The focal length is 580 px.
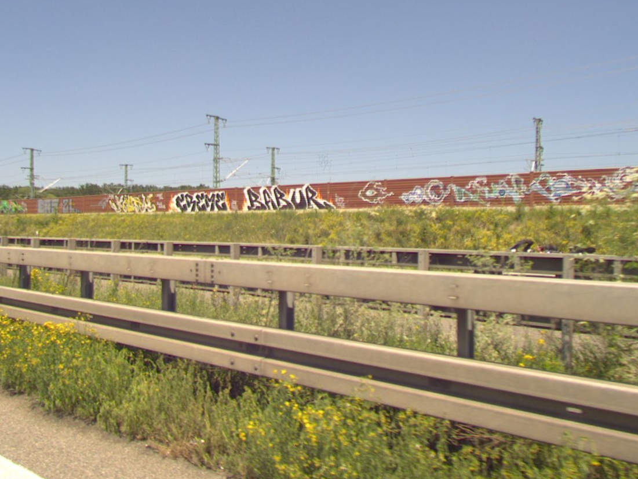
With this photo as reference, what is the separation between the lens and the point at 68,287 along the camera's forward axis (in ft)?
29.9

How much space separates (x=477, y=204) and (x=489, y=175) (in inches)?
75.8

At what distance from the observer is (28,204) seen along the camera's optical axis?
73330 millimetres

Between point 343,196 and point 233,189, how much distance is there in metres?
11.7

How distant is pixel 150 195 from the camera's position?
2286 inches

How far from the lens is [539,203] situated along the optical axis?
36212 mm

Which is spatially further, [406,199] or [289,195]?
[289,195]

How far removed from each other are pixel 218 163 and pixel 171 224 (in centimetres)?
1564

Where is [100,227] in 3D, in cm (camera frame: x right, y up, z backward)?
(-2242, 118, -5735)

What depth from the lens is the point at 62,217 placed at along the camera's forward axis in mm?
64541

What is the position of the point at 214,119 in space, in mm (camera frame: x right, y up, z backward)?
(-12013, 13460, -65253)

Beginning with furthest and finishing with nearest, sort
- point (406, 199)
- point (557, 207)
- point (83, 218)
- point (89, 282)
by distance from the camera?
point (83, 218)
point (406, 199)
point (557, 207)
point (89, 282)

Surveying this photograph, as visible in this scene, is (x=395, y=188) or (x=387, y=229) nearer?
(x=387, y=229)

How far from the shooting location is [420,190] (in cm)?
4064

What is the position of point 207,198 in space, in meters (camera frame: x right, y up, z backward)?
(-10.44, 3.74, -53.03)

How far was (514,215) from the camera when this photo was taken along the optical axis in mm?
35292

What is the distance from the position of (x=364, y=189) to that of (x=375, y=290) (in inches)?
1151

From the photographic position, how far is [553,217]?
33.7 m

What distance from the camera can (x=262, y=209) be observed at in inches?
1867

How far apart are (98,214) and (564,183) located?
46073 millimetres

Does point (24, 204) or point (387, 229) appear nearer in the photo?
point (387, 229)

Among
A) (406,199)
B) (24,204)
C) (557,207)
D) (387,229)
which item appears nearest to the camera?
(557,207)

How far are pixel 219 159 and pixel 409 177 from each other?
1206 inches
